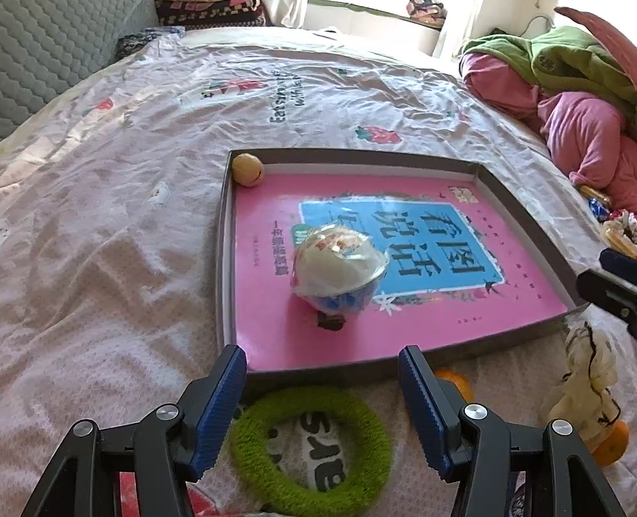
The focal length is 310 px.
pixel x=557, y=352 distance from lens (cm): 19.5
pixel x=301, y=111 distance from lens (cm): 42.8
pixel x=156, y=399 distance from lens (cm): 14.1
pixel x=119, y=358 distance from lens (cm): 15.5
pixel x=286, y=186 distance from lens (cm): 29.5
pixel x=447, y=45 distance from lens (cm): 215.5
